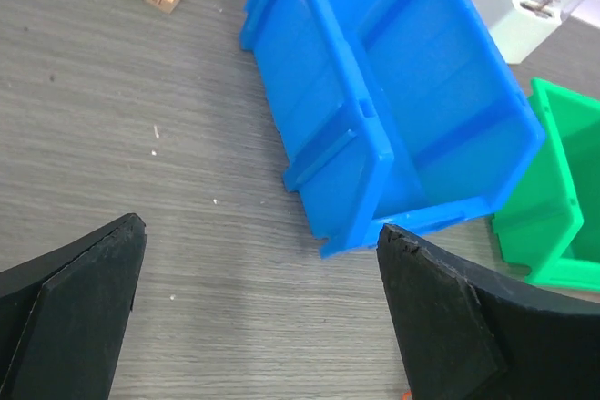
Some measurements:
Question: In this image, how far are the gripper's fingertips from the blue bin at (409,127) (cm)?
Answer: ~26.2 cm

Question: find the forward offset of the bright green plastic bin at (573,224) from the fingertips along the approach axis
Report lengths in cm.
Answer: ~8.6 cm

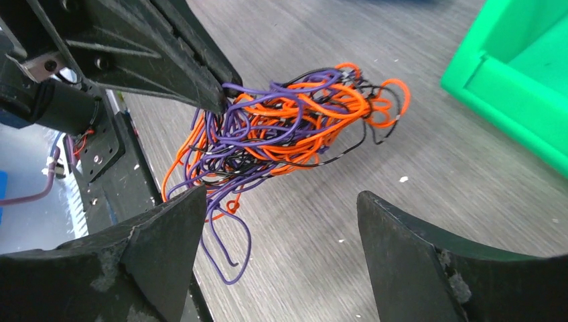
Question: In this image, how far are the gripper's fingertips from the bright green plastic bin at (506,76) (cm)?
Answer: ~13.3 cm

